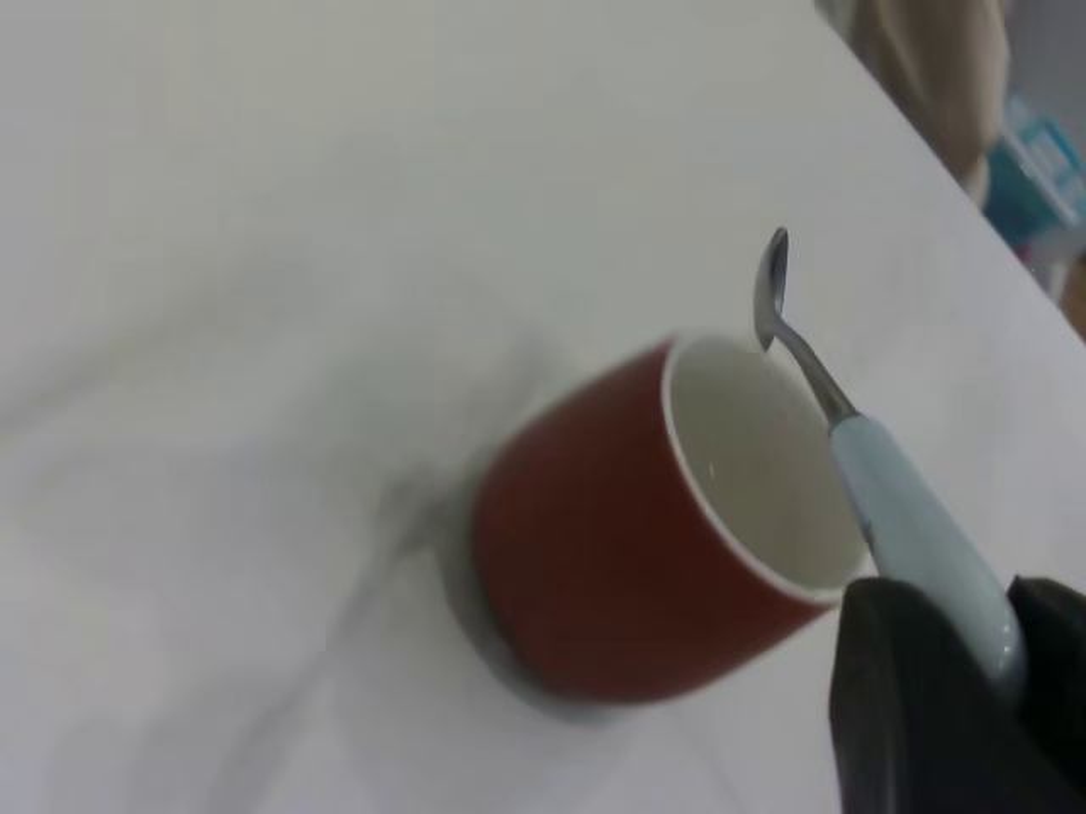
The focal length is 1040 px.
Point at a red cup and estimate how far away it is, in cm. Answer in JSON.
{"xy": [626, 545], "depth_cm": 26.0}
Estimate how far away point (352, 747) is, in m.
0.262
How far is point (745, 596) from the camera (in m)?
0.254
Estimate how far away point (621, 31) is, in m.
0.535
